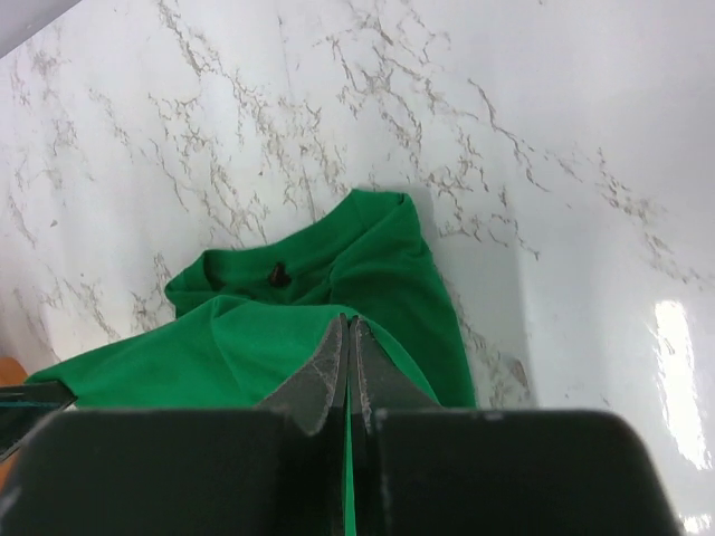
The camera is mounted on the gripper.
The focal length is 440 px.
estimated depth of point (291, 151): 28.1 centimetres
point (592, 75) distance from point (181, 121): 27.0 centimetres
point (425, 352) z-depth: 24.0 centimetres
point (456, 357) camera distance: 23.7 centimetres
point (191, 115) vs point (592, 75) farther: point (191, 115)
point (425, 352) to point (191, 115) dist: 23.7 centimetres
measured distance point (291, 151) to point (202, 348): 13.6 centimetres
